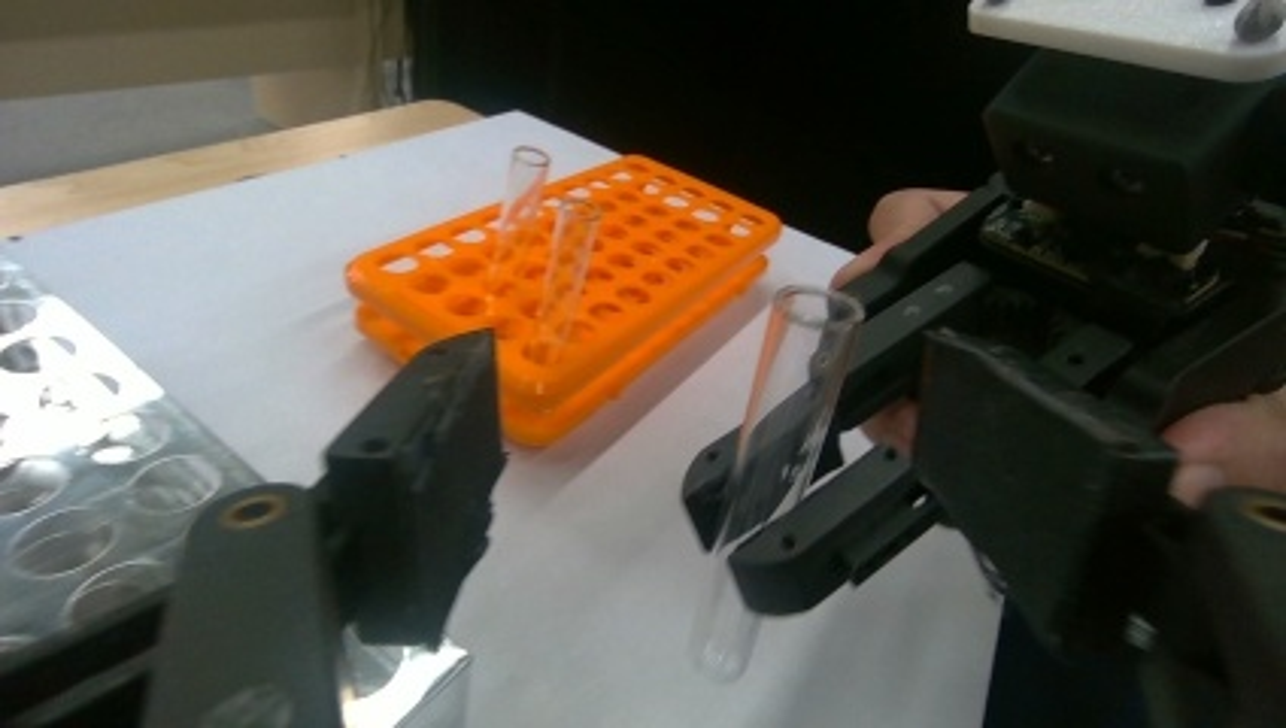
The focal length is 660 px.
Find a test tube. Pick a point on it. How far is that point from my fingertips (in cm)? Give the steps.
Where the fingertips would meet: pixel (700, 375), depth ≈ 11.2 cm
Test tube: pixel (814, 313), depth ≈ 11.3 cm
Ahead = object depth - fingertip depth = 11.3 - 11.2 = 0.1 cm
Right of the fingertips ≈ 2.0 cm
Down from the fingertips ≈ -1.0 cm
Total distance = √(ahead² + right² + down²) = √(0.1² + 2.0² + (-1.0)²) = 2.2 cm
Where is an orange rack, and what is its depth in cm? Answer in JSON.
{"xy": [677, 259], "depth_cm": 36.0}
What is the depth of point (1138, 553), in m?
0.07
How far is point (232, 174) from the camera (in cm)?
47.5
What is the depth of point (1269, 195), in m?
0.13
